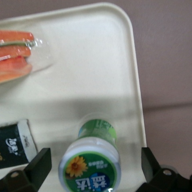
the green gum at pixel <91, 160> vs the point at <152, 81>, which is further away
the point at <152, 81>
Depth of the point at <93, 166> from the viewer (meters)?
0.130 meters
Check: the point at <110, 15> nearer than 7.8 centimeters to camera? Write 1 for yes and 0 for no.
0
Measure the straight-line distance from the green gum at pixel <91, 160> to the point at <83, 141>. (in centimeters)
1.8 centimeters
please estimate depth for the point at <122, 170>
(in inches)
8.4 inches
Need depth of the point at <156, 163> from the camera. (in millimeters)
105 millimeters
